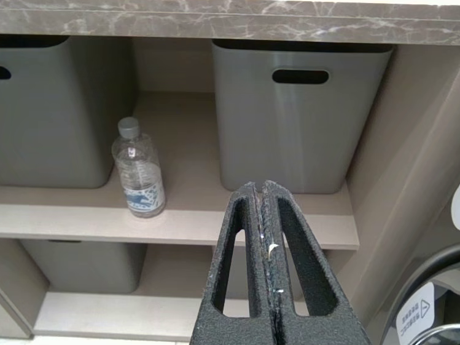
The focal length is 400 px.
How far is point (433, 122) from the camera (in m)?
0.446
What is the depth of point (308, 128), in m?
0.642
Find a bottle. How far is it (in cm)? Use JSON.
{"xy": [134, 150], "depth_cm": 63.8}
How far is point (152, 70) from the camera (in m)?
0.958
